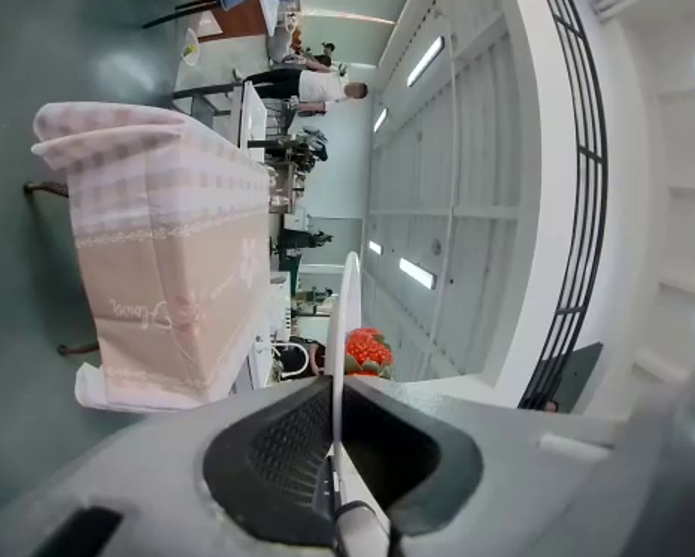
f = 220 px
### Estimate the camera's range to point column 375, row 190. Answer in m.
About 5.16 metres.

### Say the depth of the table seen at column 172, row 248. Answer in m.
About 0.33 metres.

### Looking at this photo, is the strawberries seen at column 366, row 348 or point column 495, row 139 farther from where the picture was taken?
Point column 495, row 139.

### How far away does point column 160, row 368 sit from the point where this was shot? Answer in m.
About 0.38 metres.

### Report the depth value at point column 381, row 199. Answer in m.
About 5.17 metres.

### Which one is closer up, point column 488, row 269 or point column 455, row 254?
Point column 488, row 269.

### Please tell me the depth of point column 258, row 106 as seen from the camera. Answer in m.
About 1.13 metres.

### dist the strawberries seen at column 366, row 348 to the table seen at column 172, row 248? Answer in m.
About 0.38 metres.

